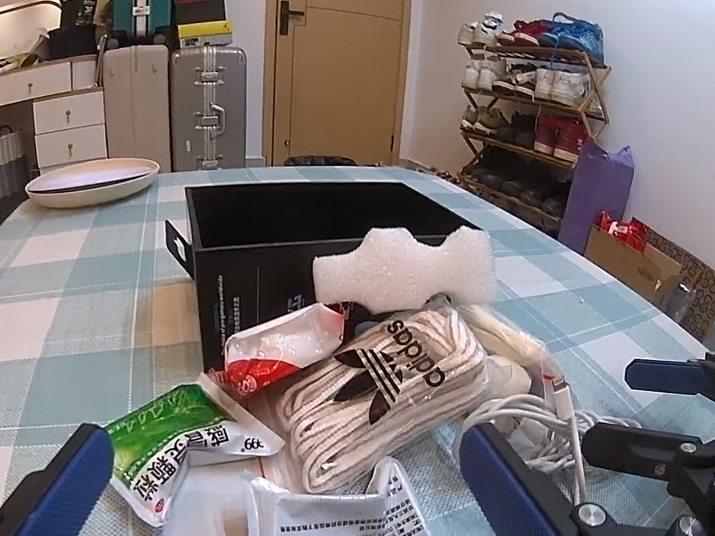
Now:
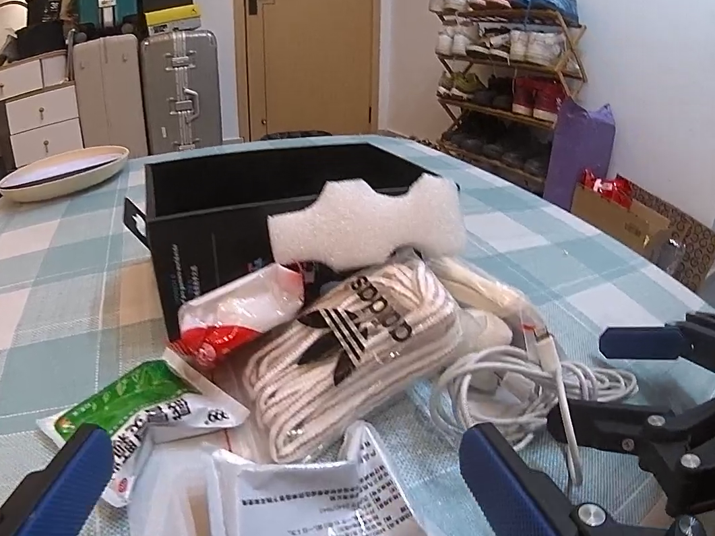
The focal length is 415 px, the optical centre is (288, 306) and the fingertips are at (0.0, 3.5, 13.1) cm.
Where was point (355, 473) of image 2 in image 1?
[383, 506]
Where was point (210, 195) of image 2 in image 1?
[254, 229]
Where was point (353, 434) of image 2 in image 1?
[382, 469]
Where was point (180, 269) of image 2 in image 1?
[222, 299]
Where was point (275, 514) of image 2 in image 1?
out of view
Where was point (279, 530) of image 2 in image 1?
out of view
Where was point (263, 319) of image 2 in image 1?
[304, 356]
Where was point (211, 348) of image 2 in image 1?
[253, 380]
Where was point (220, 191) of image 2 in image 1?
[264, 225]
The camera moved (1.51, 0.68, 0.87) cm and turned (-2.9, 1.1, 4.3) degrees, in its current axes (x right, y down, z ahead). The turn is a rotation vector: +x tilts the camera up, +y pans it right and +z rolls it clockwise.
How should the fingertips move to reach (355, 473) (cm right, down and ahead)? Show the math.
Match in image 1: (383, 506)
Lens distortion: too large to triangulate
Estimated depth ≈ 13.7 cm
Right of the camera ≈ 2.4 cm
Down from the camera ≈ 5.9 cm
Offset = (right, down, depth) − fingertips = (2.4, 5.9, 13.7) − (0.0, 3.5, 13.1) = (2.4, 2.4, 0.6) cm
Would closing now pinch that exact spot? no
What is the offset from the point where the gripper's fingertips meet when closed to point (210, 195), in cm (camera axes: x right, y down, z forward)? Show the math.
Match in image 1: (254, 229)
Lens distortion: too large to triangulate
Estimated depth ≈ 29.6 cm
Right of the camera ≈ -5.8 cm
Down from the camera ≈ -8.2 cm
Offset = (right, down, depth) − fingertips = (-5.8, -8.2, 29.6) − (0.0, 3.5, 13.1) = (-5.8, -11.7, 16.5) cm
Would closing now pinch that exact spot? no
